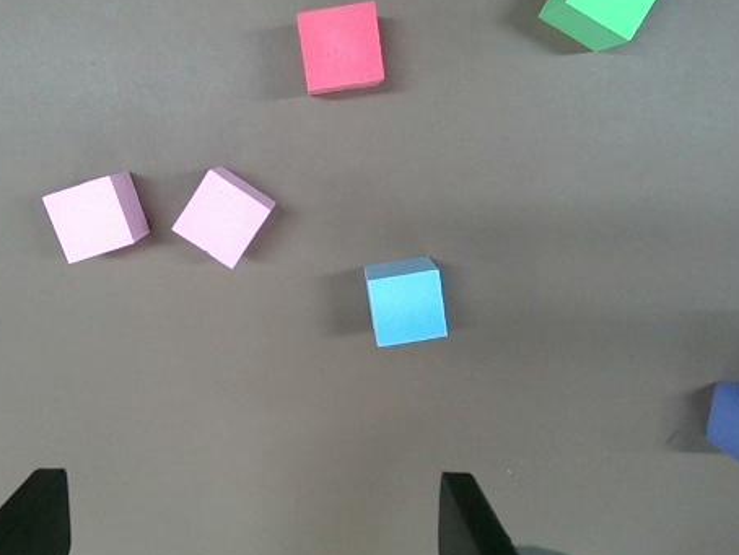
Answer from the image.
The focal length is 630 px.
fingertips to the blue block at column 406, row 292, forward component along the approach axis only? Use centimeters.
Approximately 36.9cm
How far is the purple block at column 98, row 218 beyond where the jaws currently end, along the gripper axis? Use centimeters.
Approximately 36.6cm
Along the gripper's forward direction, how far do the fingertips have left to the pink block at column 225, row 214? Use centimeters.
Approximately 36.4cm
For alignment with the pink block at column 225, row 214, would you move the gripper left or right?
Left
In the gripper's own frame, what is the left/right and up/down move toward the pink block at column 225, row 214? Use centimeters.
Left by 4.6cm, up by 7.7cm
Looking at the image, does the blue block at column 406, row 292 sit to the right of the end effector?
Yes
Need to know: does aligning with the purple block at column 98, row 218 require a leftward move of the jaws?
Yes
